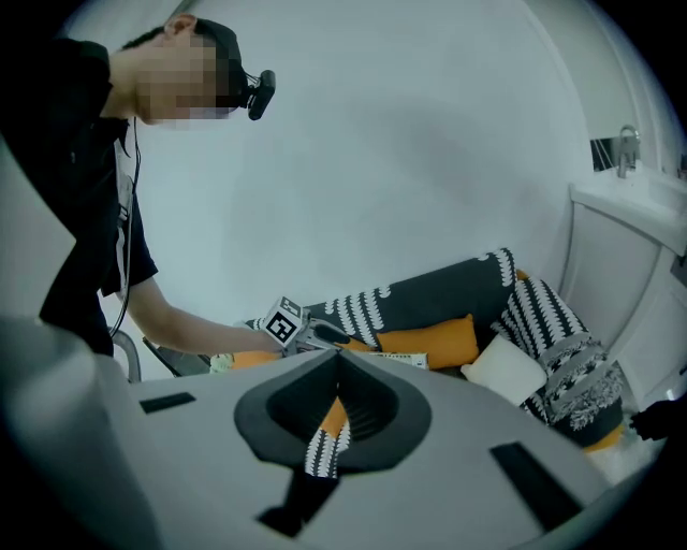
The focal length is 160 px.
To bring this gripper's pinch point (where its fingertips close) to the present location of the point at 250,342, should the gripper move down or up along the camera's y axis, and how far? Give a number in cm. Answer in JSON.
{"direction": "down", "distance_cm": 10.7}

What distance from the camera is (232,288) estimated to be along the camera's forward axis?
0.917 meters

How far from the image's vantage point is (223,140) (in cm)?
47.9

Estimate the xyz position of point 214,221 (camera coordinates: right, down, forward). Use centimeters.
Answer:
(-66.2, -26.0, 69.5)

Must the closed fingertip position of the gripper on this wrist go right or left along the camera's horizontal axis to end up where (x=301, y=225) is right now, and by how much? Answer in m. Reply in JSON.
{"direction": "left", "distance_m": 0.154}

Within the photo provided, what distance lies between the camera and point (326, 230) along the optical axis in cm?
60.4

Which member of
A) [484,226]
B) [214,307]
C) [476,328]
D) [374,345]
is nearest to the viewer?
[484,226]

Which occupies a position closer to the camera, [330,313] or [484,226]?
[484,226]

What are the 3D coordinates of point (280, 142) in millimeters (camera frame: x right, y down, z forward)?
(-218, -462, 467)

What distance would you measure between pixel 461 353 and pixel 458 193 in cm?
54.1

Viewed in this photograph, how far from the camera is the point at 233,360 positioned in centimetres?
79.7

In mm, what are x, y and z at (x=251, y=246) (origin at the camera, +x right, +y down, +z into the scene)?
(-434, -122, 719)

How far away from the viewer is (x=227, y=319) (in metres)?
1.149

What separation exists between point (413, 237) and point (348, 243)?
0.795 ft

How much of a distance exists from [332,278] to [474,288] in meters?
0.574

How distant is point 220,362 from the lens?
30.31 inches

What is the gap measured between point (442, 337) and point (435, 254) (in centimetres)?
30.9

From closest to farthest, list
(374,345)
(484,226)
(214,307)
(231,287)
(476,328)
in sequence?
(484,226) → (476,328) → (374,345) → (231,287) → (214,307)

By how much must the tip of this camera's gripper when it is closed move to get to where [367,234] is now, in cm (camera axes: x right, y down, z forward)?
(10.1, -18.9, 47.2)

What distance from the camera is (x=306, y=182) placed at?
0.528 metres

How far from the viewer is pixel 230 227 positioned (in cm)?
69.0

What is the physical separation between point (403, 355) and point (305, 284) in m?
0.514

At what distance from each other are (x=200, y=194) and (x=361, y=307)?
0.982 meters

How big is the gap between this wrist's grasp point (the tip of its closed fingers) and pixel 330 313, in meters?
0.656

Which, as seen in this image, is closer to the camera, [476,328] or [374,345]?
[476,328]

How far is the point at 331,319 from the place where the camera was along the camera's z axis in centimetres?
74.1

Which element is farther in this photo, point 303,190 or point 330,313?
point 330,313
